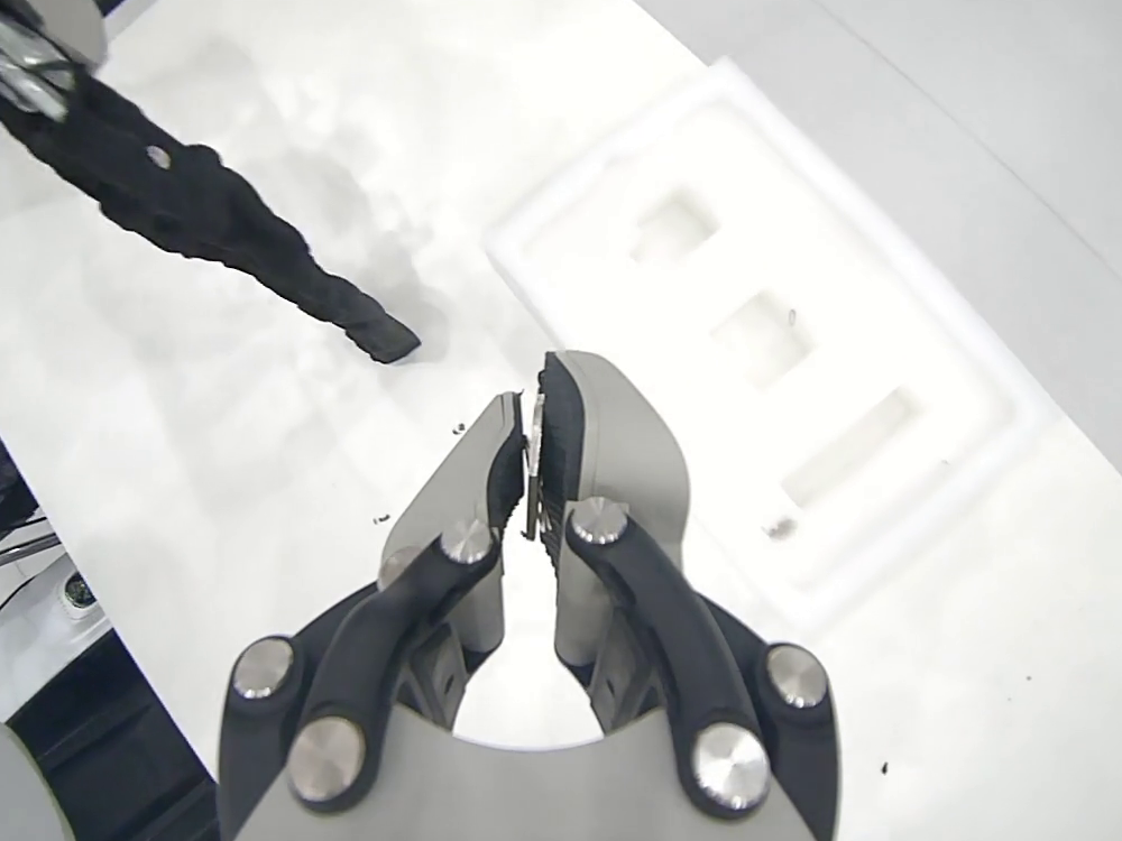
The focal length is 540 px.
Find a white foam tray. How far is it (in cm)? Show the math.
Location: (837, 399)
Opposite edges: (596, 147), (931, 535)
Size in the image = sqrt((931 - 596)**2 + (535 - 147)**2) = 513 px
True size ~ 31.6 cm
Depth = focal length * true size / size in the image = 540 * 31.6 / 513 = 33.3 cm
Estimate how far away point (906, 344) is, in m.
0.320
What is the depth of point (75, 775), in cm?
61.1
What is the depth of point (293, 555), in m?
0.372
